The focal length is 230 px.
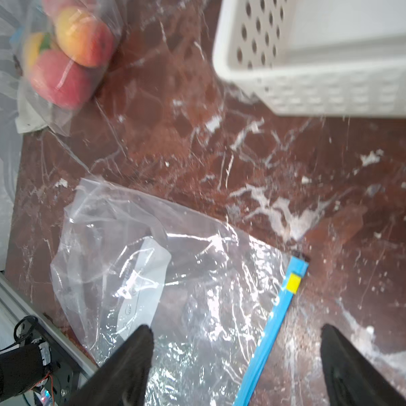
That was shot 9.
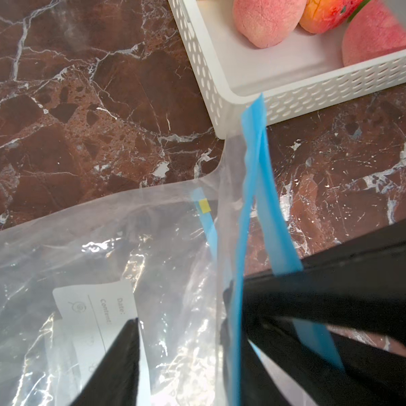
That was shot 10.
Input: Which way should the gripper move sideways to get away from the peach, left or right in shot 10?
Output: left
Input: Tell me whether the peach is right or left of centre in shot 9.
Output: left
